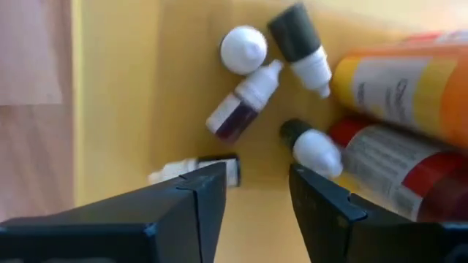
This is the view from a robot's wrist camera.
[request] What horizontal direction, left or right, takes the red-labelled bottle at pixel [412, 170] to the white cap at pixel [244, 41] in this picture?
[reply] Left.
[request] one word, left or right: which side of the red-labelled bottle at pixel [412, 170] is the white-capped bottle at pixel [316, 152] on in the picture?
[reply] Left.
[request] In the image, to move the white-capped bottle at pixel [316, 152] to the white cap at pixel [244, 41], is the direction down or up?
[reply] Up.
[request] On screen, relative to the white cap at pixel [244, 41], is the red-labelled bottle at pixel [412, 170] up or down?
[reply] Down.
